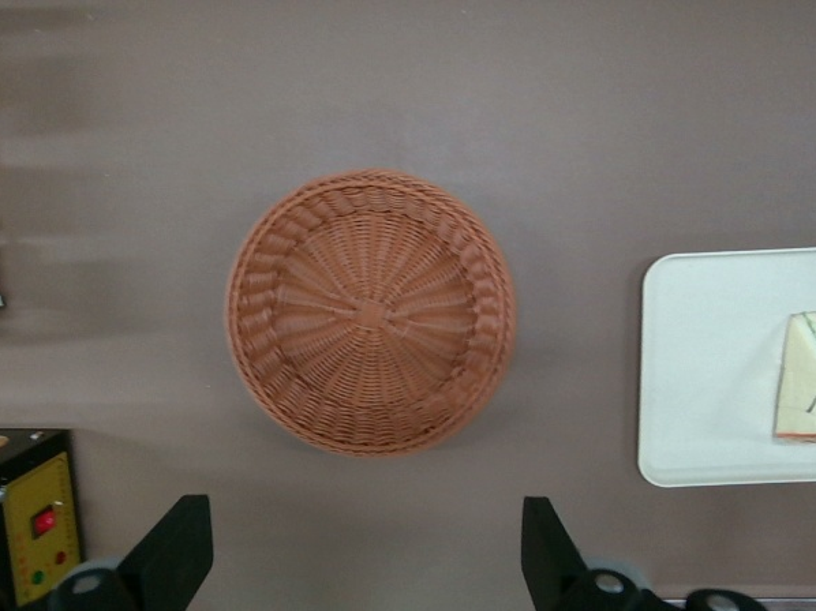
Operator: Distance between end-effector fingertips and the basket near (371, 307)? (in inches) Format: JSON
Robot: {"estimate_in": 16.6}
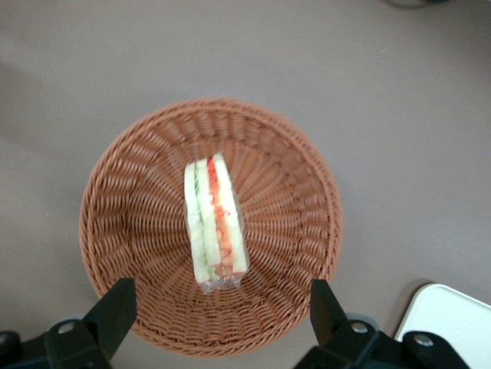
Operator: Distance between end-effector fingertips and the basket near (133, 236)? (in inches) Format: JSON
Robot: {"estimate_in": 9.6}
